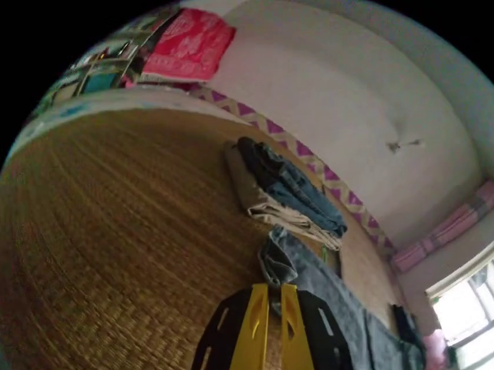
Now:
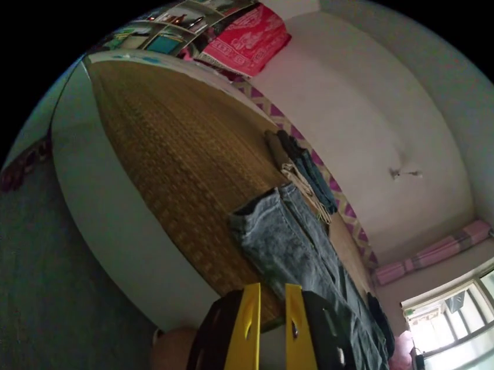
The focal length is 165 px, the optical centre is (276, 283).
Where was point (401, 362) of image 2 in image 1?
[435, 363]
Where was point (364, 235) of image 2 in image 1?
[374, 222]
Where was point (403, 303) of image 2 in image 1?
[428, 290]
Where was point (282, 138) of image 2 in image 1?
[244, 151]
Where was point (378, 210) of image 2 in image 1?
[384, 192]
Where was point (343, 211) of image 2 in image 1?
[347, 200]
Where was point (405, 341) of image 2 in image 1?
[437, 340]
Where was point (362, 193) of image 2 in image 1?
[363, 176]
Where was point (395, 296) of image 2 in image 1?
[419, 284]
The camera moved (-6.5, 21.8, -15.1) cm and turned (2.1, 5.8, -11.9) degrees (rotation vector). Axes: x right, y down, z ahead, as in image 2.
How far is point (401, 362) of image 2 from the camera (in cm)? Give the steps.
Match in image 1: (435, 363)
Lens distortion: too large to triangulate
Depth by eye ≈ 105.5 cm
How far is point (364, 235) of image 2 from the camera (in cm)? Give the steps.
Match in image 1: (374, 222)
Lens distortion: too large to triangulate
Depth by eye ≈ 206.7 cm
